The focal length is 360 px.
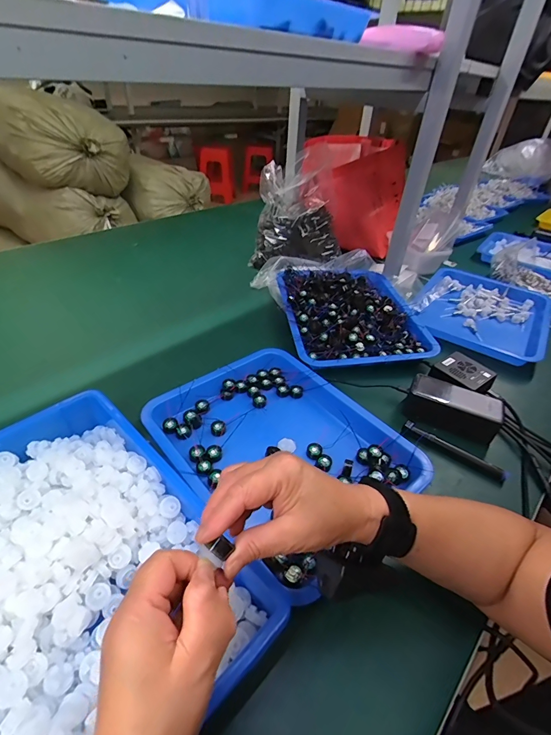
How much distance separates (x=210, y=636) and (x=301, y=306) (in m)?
0.568

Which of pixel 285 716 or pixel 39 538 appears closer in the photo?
pixel 285 716

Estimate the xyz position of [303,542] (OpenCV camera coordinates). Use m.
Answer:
(0.020, 0.123, 0.254)

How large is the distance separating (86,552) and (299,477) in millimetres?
224

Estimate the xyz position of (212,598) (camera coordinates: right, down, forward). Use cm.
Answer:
(-3.8, 14.1, 22.1)

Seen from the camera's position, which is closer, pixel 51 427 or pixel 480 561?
pixel 480 561

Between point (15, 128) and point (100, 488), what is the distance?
188.1 cm

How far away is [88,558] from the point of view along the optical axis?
1.090ft

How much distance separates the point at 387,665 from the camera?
1.103 ft

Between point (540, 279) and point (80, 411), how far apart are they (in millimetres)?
1170

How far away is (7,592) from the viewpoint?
0.994 ft

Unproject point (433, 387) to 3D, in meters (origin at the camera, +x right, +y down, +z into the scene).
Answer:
(0.242, 0.031, 0.552)

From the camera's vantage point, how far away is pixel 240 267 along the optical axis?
976mm

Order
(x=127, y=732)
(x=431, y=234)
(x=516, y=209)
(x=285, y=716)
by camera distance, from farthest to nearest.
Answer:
(x=516, y=209)
(x=431, y=234)
(x=285, y=716)
(x=127, y=732)

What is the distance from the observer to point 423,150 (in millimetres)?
676

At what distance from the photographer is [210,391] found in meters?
0.554

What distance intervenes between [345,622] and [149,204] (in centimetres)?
225.6

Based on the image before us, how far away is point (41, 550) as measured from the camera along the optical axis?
1.088 ft

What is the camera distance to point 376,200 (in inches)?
40.06

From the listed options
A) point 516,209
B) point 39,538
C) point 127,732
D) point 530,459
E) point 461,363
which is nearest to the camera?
point 127,732

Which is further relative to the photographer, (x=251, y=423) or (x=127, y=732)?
(x=251, y=423)

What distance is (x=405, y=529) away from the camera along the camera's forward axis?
0.290 meters

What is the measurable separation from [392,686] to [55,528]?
0.344 meters
